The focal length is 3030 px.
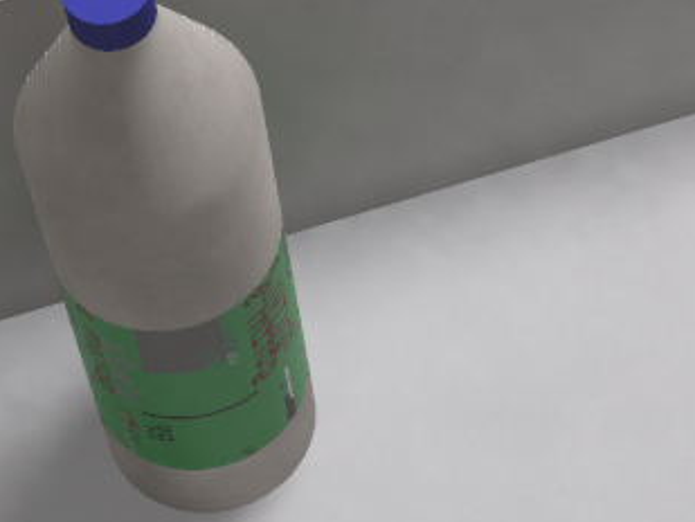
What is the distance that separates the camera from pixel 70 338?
1.30 m

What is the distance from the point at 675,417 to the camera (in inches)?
49.51

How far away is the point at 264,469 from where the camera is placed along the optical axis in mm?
1235

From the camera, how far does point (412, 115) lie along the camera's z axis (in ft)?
4.15

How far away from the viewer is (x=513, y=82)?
4.158 feet

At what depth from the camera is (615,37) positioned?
126.1 centimetres

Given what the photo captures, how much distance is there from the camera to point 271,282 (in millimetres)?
1136

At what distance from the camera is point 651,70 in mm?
1292

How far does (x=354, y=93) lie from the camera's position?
4.065 ft
